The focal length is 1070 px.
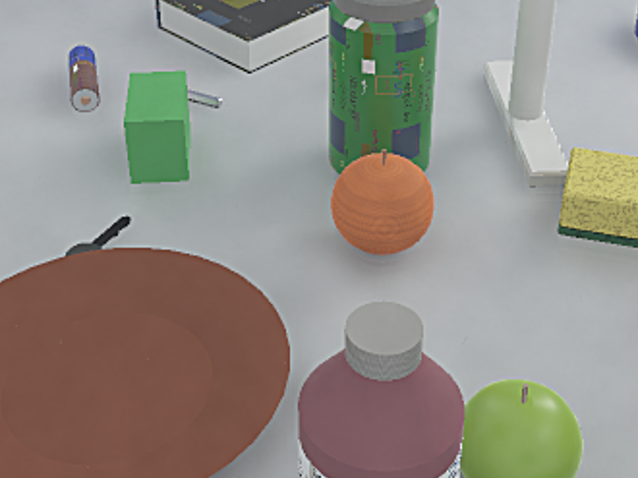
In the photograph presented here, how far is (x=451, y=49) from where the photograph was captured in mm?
882

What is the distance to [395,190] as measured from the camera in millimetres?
630

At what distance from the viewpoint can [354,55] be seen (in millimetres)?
661

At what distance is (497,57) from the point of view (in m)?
0.871

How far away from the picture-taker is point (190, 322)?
0.612 meters

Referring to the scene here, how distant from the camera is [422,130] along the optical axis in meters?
0.703

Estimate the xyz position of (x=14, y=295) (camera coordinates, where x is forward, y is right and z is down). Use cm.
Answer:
(61.6, -17.2, 3.1)

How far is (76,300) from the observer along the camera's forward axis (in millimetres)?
622

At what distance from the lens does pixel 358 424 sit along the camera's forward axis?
0.415m

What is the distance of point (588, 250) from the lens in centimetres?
67.0
